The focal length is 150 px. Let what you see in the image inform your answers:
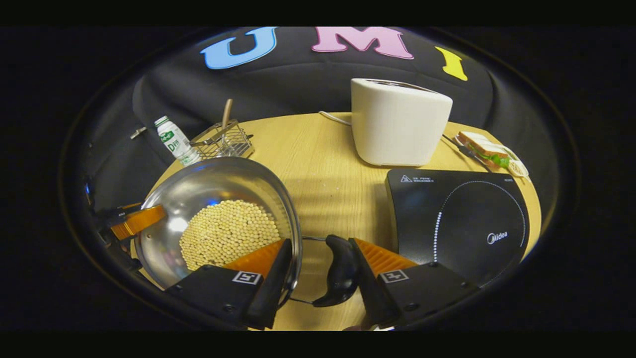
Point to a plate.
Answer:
(515, 161)

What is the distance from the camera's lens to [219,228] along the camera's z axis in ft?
0.577

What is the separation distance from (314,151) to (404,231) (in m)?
0.230

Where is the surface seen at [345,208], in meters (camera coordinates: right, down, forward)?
(0.036, 0.027, 0.200)

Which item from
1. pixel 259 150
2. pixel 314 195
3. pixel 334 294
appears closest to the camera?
pixel 334 294

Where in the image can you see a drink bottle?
(176, 141)

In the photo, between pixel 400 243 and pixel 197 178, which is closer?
pixel 400 243

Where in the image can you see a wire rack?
[224,139]

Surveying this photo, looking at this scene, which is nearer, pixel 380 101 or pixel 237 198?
pixel 380 101

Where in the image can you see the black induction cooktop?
(457, 223)

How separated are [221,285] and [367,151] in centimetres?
24.7

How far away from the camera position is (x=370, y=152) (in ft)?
0.702

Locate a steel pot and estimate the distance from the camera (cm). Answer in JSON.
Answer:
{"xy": [208, 184], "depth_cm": 19.3}

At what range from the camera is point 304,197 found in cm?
22.6

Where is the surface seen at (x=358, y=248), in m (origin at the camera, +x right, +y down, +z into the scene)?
(0.033, 0.053, 0.110)

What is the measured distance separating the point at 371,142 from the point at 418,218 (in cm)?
13.4

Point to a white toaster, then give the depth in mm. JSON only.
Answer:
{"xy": [397, 122], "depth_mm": 146}

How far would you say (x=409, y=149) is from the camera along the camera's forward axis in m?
0.182

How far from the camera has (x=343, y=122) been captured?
1.172ft

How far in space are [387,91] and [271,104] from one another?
0.518 metres

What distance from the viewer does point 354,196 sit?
209 mm

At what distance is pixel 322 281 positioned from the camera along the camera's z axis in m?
0.144

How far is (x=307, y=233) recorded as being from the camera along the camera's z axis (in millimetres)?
190
